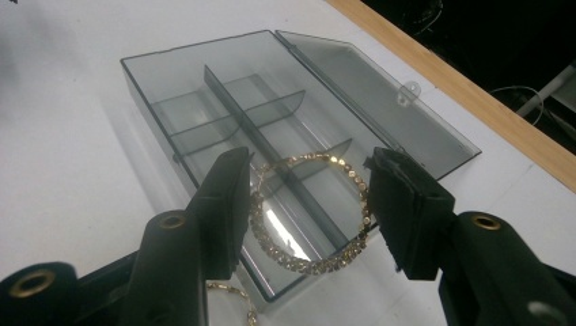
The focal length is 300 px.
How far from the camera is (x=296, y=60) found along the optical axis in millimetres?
236

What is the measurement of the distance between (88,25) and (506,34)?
1.62 metres

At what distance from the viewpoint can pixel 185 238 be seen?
6.3 centimetres

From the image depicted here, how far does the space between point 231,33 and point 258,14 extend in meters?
0.06

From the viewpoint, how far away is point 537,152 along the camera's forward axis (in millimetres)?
322

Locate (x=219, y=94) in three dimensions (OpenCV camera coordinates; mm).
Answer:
(-54, -55, 235)

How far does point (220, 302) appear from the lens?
0.16 m

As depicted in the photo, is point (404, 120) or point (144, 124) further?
point (404, 120)

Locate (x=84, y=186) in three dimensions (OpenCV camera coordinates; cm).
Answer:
(-12.9, 1.5, 18.6)

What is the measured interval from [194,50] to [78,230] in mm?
145

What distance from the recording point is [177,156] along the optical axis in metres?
0.16

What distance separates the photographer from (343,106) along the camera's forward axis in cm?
21.5

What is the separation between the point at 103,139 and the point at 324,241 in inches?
6.68

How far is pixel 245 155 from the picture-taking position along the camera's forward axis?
9.8 centimetres

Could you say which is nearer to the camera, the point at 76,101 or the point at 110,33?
the point at 76,101

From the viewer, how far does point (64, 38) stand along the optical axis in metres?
0.27

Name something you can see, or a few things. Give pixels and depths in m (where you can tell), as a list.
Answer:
- gold studded bracelet (313, 265)
- box (155, 87): 0.234 m

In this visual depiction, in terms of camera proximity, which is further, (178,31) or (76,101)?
(178,31)
